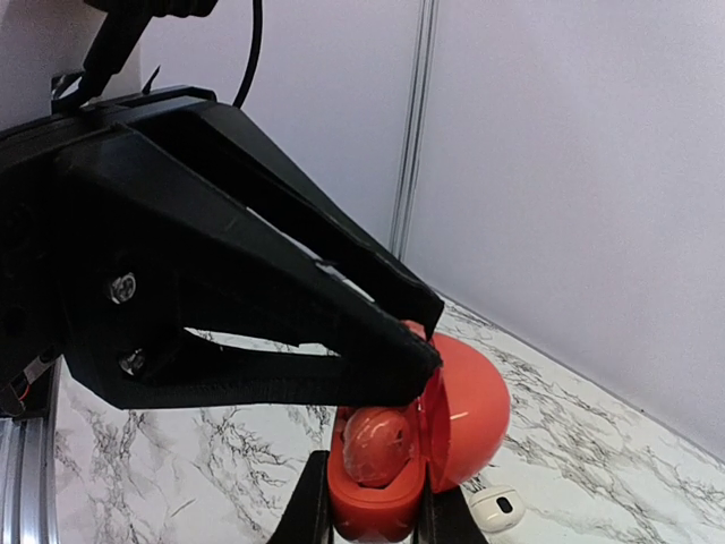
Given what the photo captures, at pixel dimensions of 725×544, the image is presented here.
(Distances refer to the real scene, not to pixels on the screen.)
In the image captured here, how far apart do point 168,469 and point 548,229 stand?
2.153ft

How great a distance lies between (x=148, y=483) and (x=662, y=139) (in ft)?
2.51

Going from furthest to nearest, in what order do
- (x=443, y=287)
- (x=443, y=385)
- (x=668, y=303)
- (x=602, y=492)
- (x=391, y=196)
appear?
(x=391, y=196) > (x=443, y=287) > (x=668, y=303) > (x=602, y=492) > (x=443, y=385)

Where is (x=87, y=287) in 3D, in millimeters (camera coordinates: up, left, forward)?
(-3, 50, 62)

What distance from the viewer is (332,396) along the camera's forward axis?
0.259 ft

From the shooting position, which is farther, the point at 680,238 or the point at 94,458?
the point at 680,238

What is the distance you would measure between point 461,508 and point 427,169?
0.85 metres

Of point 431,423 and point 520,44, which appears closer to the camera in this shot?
point 431,423

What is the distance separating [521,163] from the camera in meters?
0.65

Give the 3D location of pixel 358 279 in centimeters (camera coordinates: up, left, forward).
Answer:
(-0.2, -0.1, 9.2)

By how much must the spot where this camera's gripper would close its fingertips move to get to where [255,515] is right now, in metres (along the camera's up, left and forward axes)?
(-0.163, 0.086, 0.194)

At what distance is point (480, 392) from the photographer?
2.75 inches

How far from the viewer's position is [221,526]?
0.27 meters

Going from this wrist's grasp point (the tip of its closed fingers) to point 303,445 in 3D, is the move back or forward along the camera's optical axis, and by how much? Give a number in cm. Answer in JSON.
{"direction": "forward", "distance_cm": 28.6}

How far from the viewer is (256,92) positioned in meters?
0.65

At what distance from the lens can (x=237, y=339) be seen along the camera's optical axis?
557 mm

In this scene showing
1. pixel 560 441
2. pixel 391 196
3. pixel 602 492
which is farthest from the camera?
pixel 391 196

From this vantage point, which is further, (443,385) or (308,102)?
(308,102)

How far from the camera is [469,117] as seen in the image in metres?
0.74

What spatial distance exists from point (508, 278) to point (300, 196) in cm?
68.7

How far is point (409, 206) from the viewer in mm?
919

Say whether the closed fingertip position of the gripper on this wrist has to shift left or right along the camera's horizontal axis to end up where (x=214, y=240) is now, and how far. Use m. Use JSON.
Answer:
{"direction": "left", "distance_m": 0.023}

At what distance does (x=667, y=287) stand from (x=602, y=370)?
0.586ft

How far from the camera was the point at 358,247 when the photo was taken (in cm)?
8.8

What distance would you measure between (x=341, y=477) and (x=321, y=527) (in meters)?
0.01

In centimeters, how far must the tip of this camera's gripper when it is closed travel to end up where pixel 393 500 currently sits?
3.1

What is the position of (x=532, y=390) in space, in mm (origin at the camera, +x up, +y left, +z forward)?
(-175, -261, 506)
